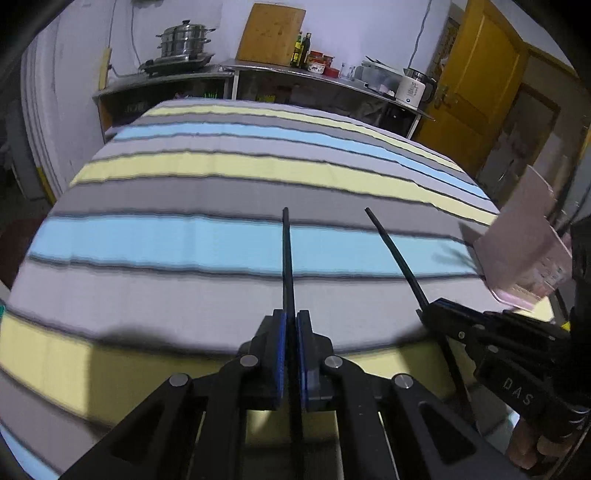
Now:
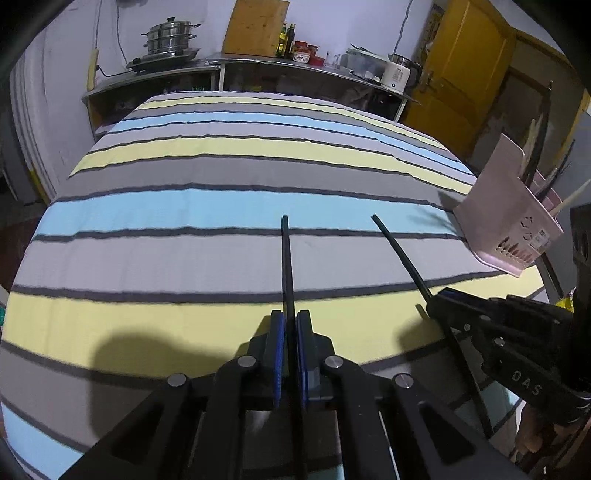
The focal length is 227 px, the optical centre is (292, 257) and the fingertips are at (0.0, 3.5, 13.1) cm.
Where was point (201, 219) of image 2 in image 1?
[207, 256]
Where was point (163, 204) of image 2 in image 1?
[165, 234]
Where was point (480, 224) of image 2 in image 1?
[499, 259]
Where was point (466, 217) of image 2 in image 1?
[485, 251]
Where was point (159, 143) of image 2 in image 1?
[165, 157]
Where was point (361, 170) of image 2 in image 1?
[384, 199]
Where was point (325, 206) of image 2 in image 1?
[348, 244]
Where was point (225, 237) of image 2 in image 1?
[235, 281]
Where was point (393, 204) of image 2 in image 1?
[416, 241]
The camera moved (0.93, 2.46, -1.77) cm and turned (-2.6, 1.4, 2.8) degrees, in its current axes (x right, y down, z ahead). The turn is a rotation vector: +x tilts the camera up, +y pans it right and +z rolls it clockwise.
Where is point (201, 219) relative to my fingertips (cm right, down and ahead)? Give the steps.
In image 1: (207, 256)
Lens distortion: too large to triangulate
Depth ≈ 15.8 cm
Right of the camera ≈ -6.8 cm
Down from the camera ≈ -2.9 cm
From the fingertips = (right, down, depth) − fingertips = (-6.8, -2.9, 15.8) − (0.0, 3.5, 13.1) = (-6.8, -6.4, 2.7) cm
Between the fingers? no
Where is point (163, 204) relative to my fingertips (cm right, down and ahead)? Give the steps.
In image 1: (165, 234)
Lens distortion: too large to triangulate
Depth ≈ 15.9 cm
Right of the camera ≈ -10.5 cm
Down from the camera ≈ -4.3 cm
From the fingertips = (right, down, depth) − fingertips = (-10.5, -4.3, 15.9) − (0.0, 3.5, 13.1) = (-10.5, -7.8, 2.8) cm
Between the fingers? no
